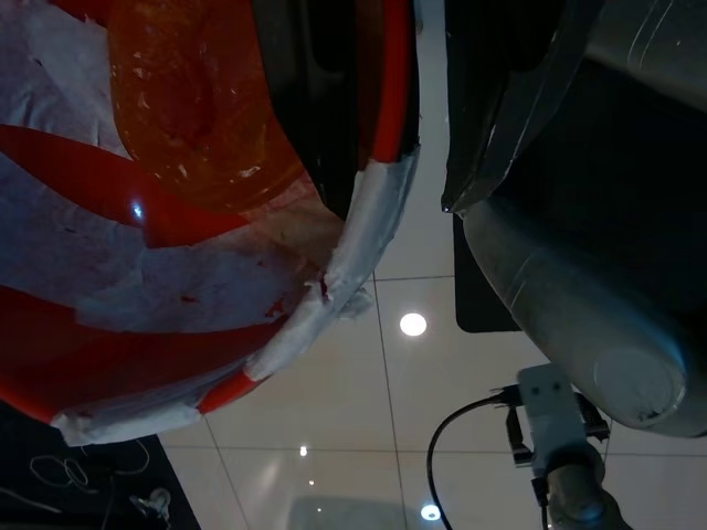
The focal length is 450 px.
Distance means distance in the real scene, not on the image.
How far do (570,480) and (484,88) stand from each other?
1.193 feet

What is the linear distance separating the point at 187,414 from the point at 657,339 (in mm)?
261

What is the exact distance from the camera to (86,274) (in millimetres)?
140

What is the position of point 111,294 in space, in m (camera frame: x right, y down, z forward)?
(-0.076, 0.011, 0.139)

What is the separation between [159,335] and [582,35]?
12.6cm

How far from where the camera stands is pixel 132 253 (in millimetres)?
150

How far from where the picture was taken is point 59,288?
13.4cm

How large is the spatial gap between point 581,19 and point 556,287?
0.269m

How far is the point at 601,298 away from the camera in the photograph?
27.9cm

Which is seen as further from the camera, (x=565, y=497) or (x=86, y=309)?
(x=565, y=497)

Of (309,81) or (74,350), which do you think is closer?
(309,81)

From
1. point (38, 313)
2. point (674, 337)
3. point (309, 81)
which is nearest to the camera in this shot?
point (309, 81)

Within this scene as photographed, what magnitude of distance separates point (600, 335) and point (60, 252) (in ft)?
0.909

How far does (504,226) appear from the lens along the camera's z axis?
0.375m

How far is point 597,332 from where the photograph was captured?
271 mm

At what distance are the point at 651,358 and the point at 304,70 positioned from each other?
0.880ft

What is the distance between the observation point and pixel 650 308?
268 millimetres

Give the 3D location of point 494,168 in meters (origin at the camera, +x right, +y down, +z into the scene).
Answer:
(0.025, -0.016, 0.080)

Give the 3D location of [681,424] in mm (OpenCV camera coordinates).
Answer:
(183, 92, 249)

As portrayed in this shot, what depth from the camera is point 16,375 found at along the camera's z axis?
11.0cm

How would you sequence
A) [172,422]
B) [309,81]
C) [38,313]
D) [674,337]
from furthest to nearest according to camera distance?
1. [674,337]
2. [38,313]
3. [172,422]
4. [309,81]

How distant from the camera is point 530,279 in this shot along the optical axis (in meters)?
0.325

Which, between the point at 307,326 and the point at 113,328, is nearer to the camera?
the point at 307,326
